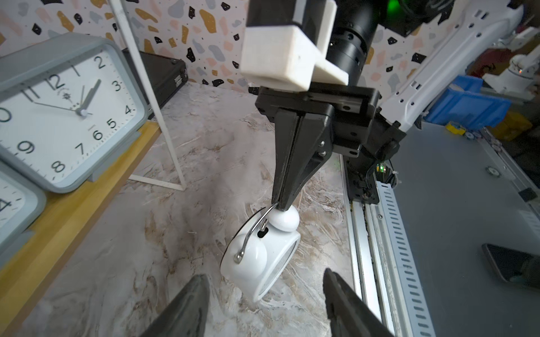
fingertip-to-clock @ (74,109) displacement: Left 19.0cm, up 5.9cm and forward 13.2cm.
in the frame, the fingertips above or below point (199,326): Above.
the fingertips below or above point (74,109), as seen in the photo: Below.
